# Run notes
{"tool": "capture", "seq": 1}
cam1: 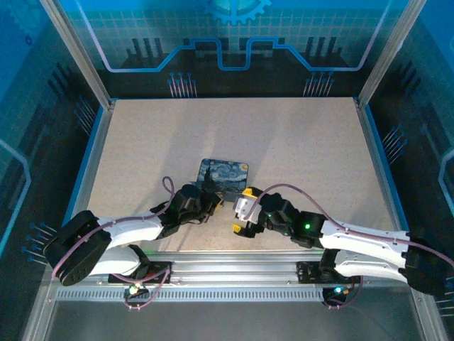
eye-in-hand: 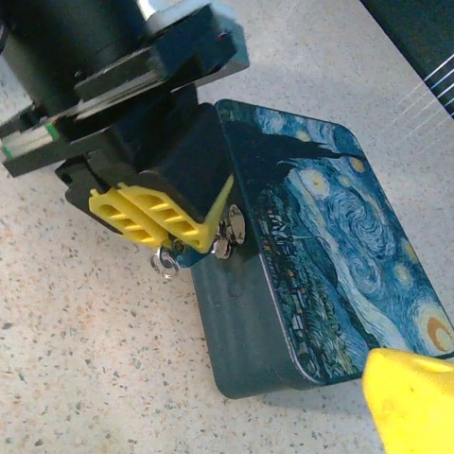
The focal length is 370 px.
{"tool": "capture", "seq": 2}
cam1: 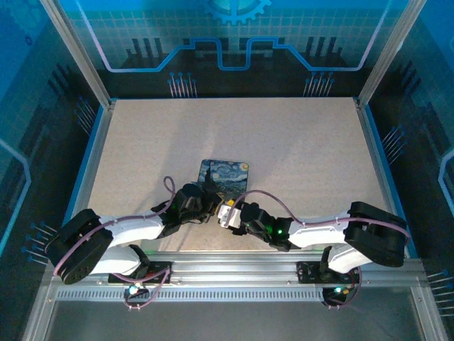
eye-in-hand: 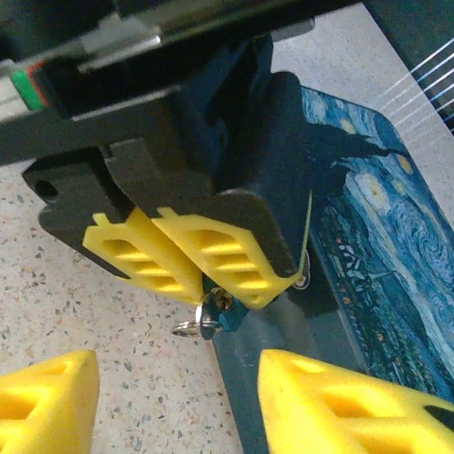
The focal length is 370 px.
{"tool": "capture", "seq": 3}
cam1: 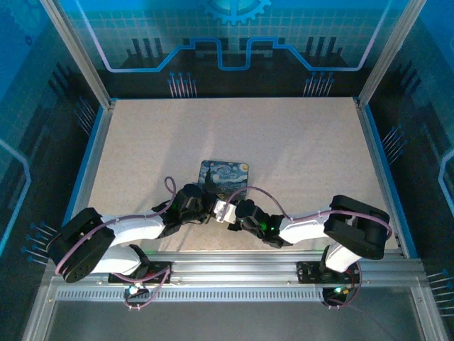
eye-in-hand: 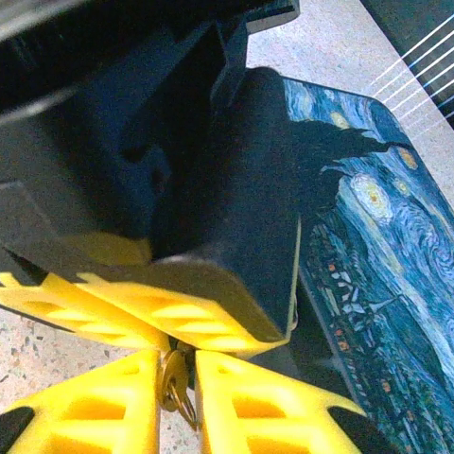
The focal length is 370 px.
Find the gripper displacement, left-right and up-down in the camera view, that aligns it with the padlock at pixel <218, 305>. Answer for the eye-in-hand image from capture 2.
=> right: 0.012 m, up: 0.002 m
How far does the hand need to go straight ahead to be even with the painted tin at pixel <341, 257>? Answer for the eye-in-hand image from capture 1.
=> 0.115 m
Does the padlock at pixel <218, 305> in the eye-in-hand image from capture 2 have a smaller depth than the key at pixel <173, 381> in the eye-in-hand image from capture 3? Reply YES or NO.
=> NO
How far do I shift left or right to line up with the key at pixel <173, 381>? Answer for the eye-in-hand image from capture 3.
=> left: 0.001 m
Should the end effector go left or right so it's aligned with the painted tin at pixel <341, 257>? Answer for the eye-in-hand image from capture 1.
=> right
